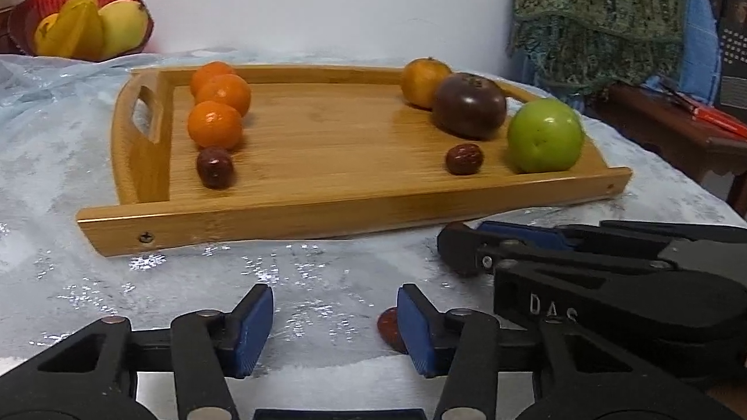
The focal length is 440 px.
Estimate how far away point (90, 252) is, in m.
0.189
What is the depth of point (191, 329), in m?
0.092
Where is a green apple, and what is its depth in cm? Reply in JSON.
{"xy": [546, 132], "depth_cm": 27.1}
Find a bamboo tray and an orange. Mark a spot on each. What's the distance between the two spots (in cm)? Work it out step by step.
Bamboo tray: at (333, 155), depth ~ 29.4 cm
Orange: at (213, 124), depth ~ 26.5 cm
Offset across the image ~ 7.7 cm
Depth offset = 29.4 - 26.5 = 2.9 cm
Total distance = sqrt(offset across the image**2 + depth offset**2) = sqrt(7.7**2 + 2.9**2) = 8.2 cm
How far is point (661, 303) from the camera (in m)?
0.088
